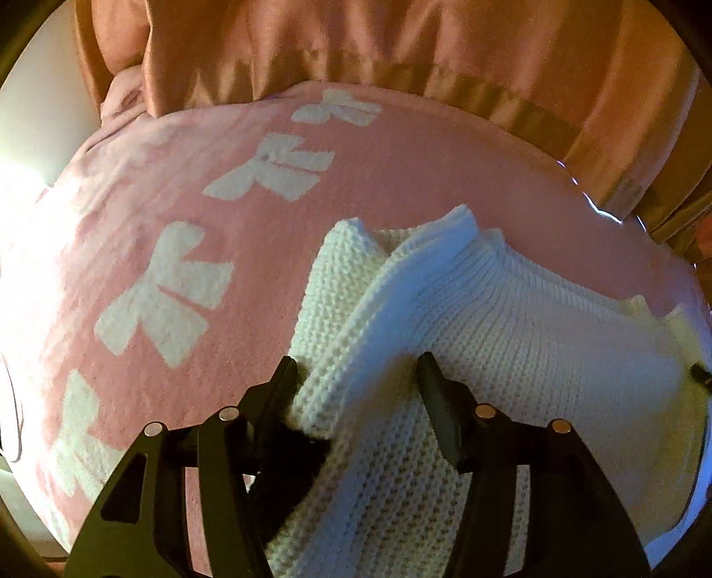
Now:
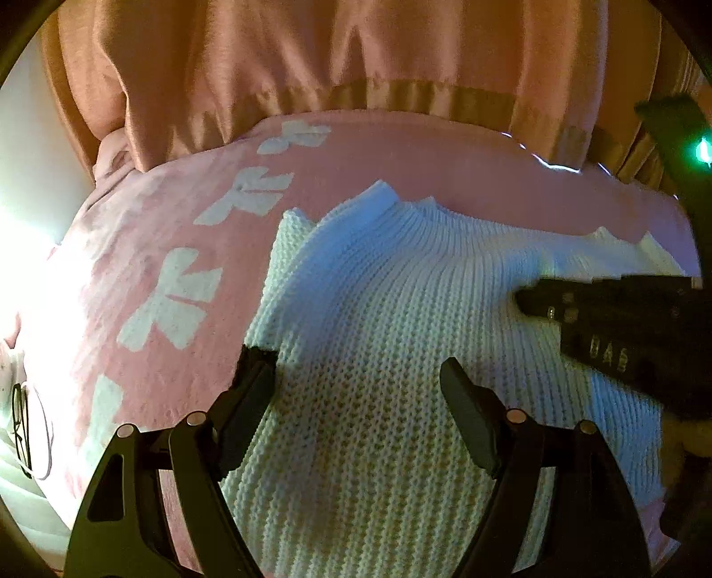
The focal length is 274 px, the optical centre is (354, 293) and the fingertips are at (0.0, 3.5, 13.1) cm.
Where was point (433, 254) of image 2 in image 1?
[503, 313]
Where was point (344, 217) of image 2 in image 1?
[425, 252]
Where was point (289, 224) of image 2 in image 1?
[346, 243]
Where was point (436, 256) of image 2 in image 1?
[505, 316]
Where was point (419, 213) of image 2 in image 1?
[496, 257]
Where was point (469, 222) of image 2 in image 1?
[537, 277]
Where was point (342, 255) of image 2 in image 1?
[414, 301]
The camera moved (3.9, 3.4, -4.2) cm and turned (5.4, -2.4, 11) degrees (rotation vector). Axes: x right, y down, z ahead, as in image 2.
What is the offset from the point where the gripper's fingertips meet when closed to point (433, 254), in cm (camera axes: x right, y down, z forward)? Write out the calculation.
Same point in image 1: (503, 313)
Lens distortion: too large to triangulate
Estimated depth ≈ 17.1 cm
Right of the camera ≈ 5.1 cm
Down from the camera ≈ -2.5 cm
Offset = (right, down, depth) - fingertips = (5.1, -2.5, 17.1) - (0.0, 3.5, 13.1) = (5.1, -6.0, 4.0) cm
Between the fingers? no
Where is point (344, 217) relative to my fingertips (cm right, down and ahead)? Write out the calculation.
Same point in image 1: (425, 252)
Lens distortion: small
With the camera's turn undone = (425, 252) rotated by (-5.4, 2.4, -11) degrees = (430, 264)
Disparity in x = 430 - 344 = 86 px
Pixels from centre = 430 - 354 = 76 px
Depth = (focal length × move right - pixels from centre × move ahead) / disparity = (274 × 3.9 - 76 × (-4.2)) / 86 = (1068.6 - (-319.2)) / 86 = 1387.8 / 86 = 16.1 cm
Right of the camera = (x - centre x) × depth / focal length = (344 - 354) × 16.1 / 274 = -0.6 cm
Down from the camera = (y - centre y) × depth / focal length = (217 - 293) × 16.1 / 274 = -4.5 cm
Offset = (right, down, depth) - fingertips = (-0.6, -4.5, 16.1) - (0.0, 3.5, 13.1) = (-0.6, -8.0, 3.0) cm
Between the fingers? no
